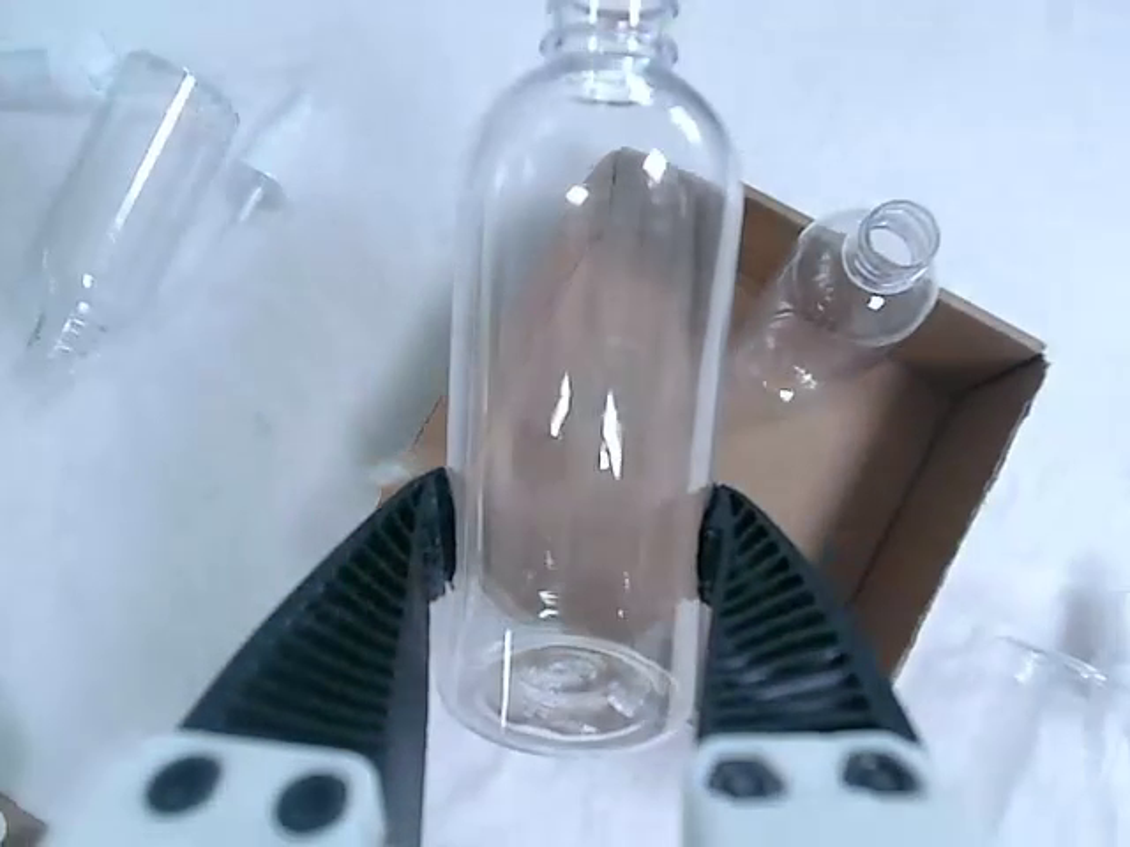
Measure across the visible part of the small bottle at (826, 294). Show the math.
Real size ≈ 3.8 cm
Edge pixels: (785, 267), (897, 341)
Size in the image = √((897 - 785)² + (341 - 267)²) = 134 px
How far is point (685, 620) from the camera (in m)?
0.131
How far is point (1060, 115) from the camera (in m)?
0.335
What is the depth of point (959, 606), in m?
0.286
